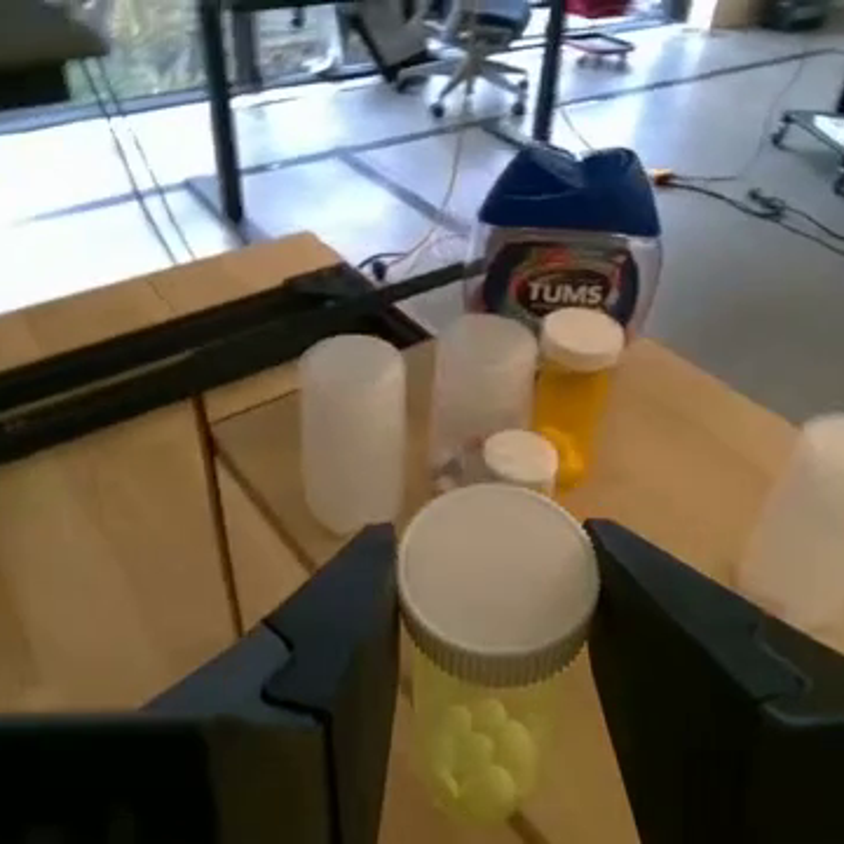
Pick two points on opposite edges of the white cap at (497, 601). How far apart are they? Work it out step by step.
Actual size ≈ 2.7 cm
Edge pixels: (497, 484), (497, 685)
Size in pixels = 685 − 484 = 201 px
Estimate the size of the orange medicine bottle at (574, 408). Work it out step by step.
Actual size ≈ 6.5 cm
Edge pixels: (566, 486), (585, 309)
Size in pixels = √((585 − 566)² + (486 − 309)²) = 178 px
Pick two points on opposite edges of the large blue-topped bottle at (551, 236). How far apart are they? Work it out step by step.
Actual size ≈ 7.1 cm
Edge pixels: (476, 231), (660, 245)
Size in pixels = √((660 − 476)² + (245 − 231)²) = 185 px
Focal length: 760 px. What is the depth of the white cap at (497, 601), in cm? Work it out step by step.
Depth = focal length × actual size ÷ size in pixels = 760 × 2.7 ÷ 201 = 10.2 cm
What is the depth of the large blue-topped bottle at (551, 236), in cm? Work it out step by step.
Depth = focal length × actual size ÷ size in pixels = 760 × 7.1 ÷ 185 = 29.2 cm
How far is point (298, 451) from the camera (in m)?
0.29
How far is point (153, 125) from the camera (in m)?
3.30
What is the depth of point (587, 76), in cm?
408.5
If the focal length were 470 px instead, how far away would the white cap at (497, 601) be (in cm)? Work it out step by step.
Depth = focal length × actual size ÷ size in pixels = 470 × 2.7 ÷ 201 = 6.3 cm
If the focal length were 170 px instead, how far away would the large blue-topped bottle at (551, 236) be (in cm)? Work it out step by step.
Depth = focal length × actual size ÷ size in pixels = 170 × 7.1 ÷ 185 = 6.5 cm
